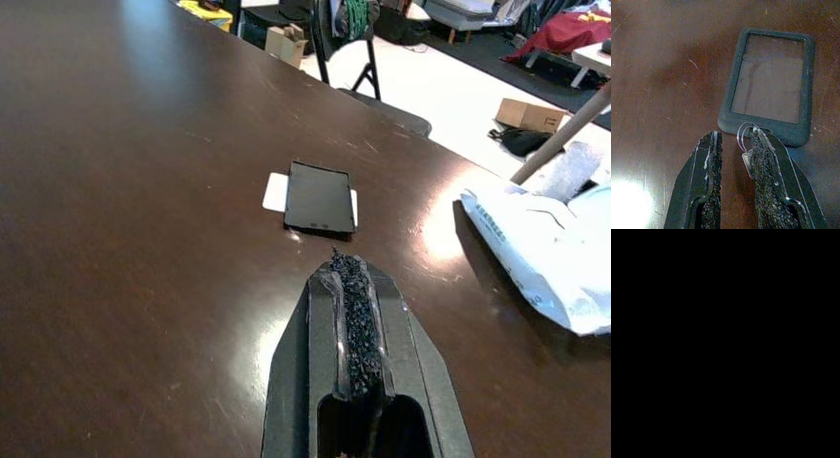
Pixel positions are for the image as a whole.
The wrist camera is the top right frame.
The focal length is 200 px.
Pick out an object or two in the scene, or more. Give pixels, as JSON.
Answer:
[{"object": "keys", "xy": [747, 143]}]

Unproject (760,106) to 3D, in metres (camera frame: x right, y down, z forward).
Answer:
(0.025, -0.006, 0.145)

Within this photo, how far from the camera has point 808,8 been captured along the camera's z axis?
0.628 ft

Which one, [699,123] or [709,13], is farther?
[709,13]

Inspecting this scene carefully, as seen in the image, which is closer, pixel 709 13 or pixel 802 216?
pixel 802 216

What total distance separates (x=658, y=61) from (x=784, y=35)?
11.3cm

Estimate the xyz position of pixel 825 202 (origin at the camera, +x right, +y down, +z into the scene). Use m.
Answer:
(0.061, 0.054, 0.122)

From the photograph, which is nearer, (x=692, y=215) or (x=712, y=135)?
(x=692, y=215)

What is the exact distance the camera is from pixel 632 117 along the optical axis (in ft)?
0.480

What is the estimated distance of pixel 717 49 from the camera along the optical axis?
0.172m

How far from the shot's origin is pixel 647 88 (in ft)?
0.518

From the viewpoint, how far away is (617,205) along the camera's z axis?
0.122m

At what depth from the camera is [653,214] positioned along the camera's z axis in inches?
4.70

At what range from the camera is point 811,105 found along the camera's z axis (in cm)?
14.7

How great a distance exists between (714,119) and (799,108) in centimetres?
6.2

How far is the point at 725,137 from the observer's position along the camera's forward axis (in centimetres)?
14.0

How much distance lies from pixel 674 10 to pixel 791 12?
115mm

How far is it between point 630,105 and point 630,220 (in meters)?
0.083
